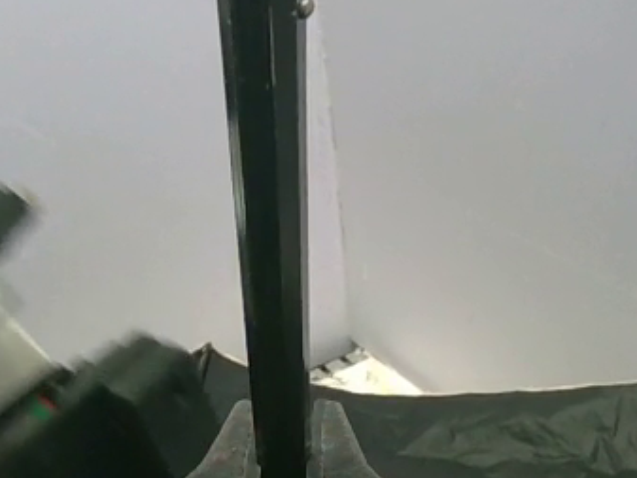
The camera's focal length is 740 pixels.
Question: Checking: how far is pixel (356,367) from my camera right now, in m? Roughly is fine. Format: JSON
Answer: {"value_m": 0.87}

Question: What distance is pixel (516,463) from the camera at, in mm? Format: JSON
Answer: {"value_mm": 459}

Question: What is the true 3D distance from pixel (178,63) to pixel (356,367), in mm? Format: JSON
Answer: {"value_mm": 396}

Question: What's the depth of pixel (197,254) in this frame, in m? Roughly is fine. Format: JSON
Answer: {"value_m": 0.78}

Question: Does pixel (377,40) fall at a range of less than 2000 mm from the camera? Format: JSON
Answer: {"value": true}

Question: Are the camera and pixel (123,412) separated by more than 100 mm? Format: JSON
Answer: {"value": true}

